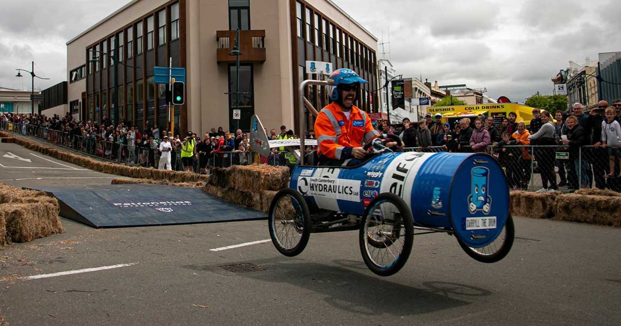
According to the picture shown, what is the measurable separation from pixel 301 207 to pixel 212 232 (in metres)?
3.60

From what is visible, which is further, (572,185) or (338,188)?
(572,185)

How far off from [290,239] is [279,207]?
1.37ft

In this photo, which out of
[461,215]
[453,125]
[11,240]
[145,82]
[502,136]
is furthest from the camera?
[145,82]

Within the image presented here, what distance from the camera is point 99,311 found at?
15.7 feet

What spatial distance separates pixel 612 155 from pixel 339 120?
311 inches

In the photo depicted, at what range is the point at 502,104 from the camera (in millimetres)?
26373

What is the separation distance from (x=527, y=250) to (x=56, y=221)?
7.17 metres

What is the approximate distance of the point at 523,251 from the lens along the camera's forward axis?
7.73 metres

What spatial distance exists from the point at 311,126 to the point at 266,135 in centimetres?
3108

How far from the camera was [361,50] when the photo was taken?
56.1 meters

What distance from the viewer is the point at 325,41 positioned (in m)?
45.6

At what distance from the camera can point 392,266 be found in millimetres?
5227

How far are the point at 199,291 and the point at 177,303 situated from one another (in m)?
0.43

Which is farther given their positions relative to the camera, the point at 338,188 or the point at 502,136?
the point at 502,136

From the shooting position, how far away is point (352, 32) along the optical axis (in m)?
52.9

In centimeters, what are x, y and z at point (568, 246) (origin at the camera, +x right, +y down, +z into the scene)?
(367, 119, 815)

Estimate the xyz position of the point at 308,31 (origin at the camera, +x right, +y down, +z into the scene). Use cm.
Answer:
(-14, -960, 4191)

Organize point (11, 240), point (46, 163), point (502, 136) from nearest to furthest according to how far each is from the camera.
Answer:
1. point (11, 240)
2. point (502, 136)
3. point (46, 163)

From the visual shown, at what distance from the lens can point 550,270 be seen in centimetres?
651

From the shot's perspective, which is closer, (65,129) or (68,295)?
(68,295)

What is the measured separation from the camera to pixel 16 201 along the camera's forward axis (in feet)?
31.0

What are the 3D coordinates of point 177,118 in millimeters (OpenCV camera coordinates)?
(-8794, -2926, 37989)
